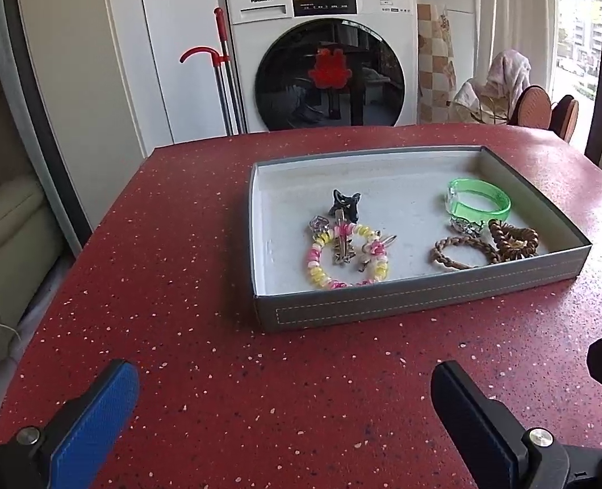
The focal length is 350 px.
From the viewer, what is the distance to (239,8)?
87.3cm

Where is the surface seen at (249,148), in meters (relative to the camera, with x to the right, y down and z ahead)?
(-0.077, -0.145, 0.510)

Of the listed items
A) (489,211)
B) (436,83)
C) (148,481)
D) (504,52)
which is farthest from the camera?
(436,83)

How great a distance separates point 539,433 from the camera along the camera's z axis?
0.209 ft

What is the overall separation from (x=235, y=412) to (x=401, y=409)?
9.8 centimetres

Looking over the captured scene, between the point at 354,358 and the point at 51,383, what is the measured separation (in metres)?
0.230

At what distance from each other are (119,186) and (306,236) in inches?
31.09

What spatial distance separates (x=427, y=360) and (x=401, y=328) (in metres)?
0.031

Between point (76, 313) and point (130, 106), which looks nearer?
point (76, 313)

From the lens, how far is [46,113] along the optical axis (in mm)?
719

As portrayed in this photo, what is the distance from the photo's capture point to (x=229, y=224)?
0.351m

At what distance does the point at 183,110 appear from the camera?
108.5 cm

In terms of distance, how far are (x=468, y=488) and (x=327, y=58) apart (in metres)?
1.104

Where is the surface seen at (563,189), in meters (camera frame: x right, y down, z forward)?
(0.353, -0.078, 0.371)

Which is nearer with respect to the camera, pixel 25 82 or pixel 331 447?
pixel 331 447

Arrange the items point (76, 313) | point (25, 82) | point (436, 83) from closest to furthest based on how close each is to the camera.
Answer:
point (76, 313)
point (25, 82)
point (436, 83)

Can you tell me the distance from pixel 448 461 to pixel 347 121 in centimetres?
112.3

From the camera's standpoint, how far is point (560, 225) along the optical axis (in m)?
0.269

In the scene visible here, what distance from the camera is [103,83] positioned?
0.711 metres

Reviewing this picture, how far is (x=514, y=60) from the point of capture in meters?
0.755

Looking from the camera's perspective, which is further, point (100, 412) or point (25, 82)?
point (25, 82)

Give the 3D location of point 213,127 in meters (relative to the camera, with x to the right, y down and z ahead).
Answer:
(-0.299, -0.407, 1.141)

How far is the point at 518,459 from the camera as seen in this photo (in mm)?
57
